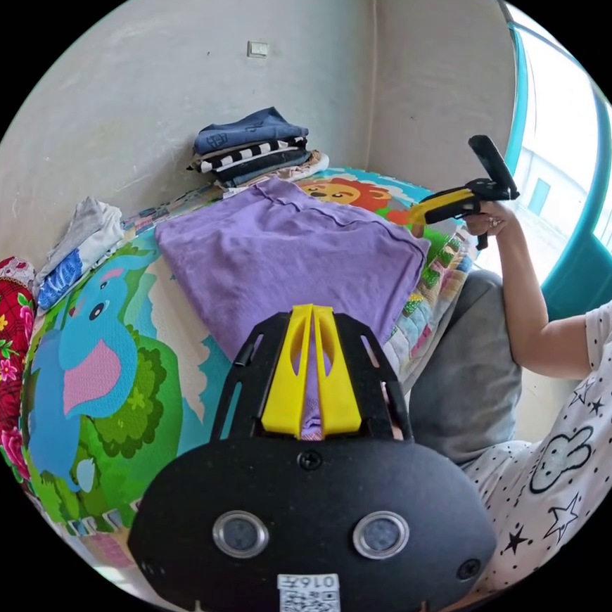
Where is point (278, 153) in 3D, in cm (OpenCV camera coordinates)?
(-11.7, -60.8, 65.2)

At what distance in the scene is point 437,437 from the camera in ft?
1.055

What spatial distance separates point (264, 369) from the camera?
0.263 ft

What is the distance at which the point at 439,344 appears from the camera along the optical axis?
36.6cm

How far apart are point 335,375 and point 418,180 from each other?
2.021 metres

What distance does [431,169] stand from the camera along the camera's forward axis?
1.240 m

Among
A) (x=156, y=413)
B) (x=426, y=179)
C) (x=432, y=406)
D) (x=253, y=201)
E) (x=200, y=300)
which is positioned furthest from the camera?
(x=426, y=179)

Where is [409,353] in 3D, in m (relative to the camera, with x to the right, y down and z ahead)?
(0.172, 0.080, 0.297)

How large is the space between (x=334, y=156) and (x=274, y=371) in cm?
185.0

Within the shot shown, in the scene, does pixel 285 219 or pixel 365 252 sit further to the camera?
pixel 285 219

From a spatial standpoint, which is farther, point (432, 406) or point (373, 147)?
point (373, 147)

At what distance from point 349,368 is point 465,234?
582mm

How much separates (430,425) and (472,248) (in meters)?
0.475

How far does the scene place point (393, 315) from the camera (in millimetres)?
252

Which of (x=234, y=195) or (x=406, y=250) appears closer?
(x=406, y=250)

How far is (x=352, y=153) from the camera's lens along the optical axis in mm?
1472

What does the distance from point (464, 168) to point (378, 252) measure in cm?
167.7

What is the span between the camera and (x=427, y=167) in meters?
1.252

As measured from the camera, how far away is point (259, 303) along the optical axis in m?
0.246

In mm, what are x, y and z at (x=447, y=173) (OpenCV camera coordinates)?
(1166, -1109, 1160)

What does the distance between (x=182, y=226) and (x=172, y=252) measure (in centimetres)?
17.1

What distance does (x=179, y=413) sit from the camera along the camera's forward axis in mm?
191

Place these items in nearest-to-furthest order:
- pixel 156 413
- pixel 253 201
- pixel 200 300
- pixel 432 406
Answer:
pixel 156 413
pixel 200 300
pixel 432 406
pixel 253 201
